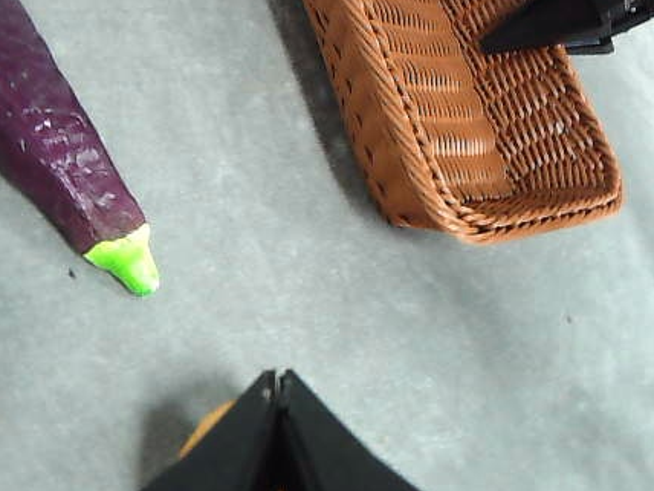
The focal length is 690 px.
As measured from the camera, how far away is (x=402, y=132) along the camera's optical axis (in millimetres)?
361

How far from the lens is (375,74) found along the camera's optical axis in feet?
1.213

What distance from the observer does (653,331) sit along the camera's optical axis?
552mm

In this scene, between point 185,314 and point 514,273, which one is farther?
point 514,273

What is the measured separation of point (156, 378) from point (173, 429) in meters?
0.021

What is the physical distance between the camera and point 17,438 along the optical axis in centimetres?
23.1

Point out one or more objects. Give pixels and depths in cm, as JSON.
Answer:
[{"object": "brown wicker basket", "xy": [450, 68], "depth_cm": 49.3}, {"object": "purple eggplant", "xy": [8, 83], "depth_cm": 24.4}]

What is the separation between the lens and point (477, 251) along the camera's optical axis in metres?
0.442

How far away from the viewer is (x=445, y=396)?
1.235 ft

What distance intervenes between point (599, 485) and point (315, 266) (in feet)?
0.772

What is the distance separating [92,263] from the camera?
0.266 metres

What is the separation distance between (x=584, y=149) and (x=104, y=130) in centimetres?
33.7

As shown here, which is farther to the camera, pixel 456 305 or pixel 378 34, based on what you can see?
pixel 456 305

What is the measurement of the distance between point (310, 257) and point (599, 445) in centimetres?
23.9

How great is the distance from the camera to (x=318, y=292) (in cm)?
34.4

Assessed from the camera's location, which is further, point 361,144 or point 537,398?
point 537,398

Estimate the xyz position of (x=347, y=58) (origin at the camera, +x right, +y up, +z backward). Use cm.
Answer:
(1.1, 10.3, -38.7)

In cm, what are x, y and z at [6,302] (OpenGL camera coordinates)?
(-11.6, -2.1, -24.5)
